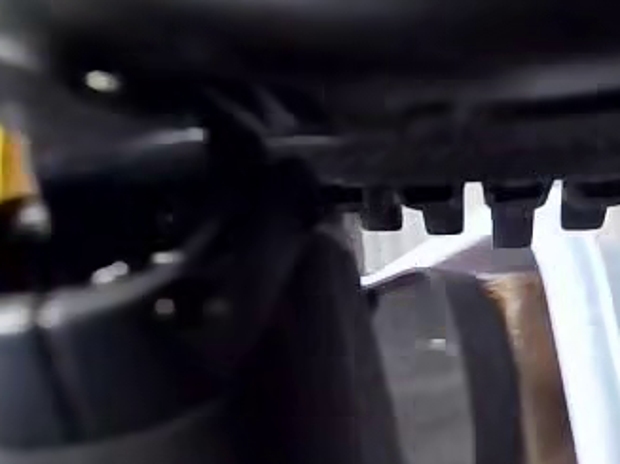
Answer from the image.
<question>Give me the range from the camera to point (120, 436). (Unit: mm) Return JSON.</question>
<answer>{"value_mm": 49}</answer>
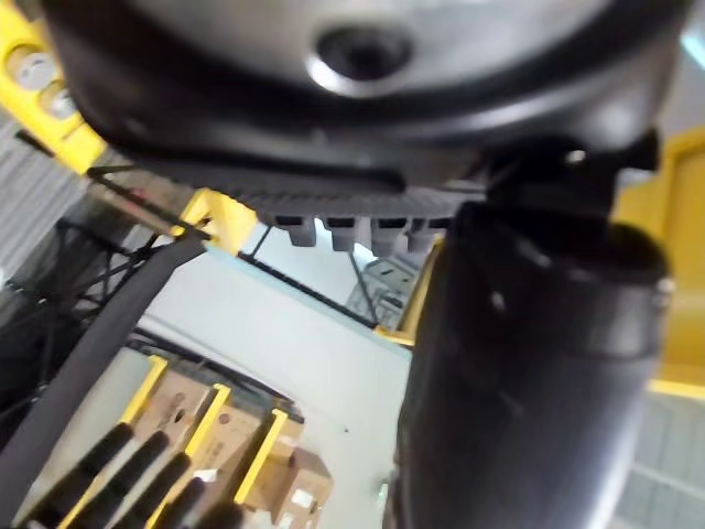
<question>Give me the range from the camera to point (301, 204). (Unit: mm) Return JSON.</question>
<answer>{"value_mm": 69}</answer>
